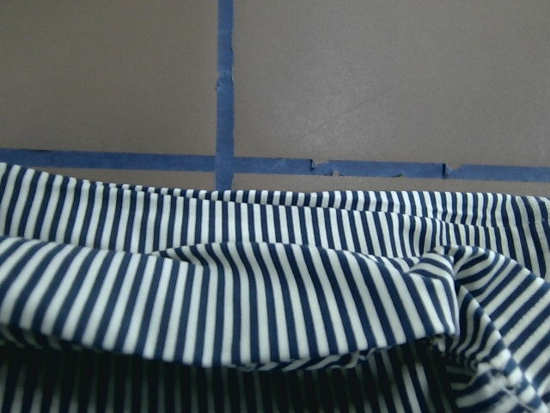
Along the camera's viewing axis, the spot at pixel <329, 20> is 264 mm out.
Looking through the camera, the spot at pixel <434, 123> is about 242 mm away.
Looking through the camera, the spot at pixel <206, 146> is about 214 mm away.
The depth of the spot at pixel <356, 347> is 142 mm.
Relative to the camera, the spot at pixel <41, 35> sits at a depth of 228 mm.
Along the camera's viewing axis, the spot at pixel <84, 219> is 182 mm out.
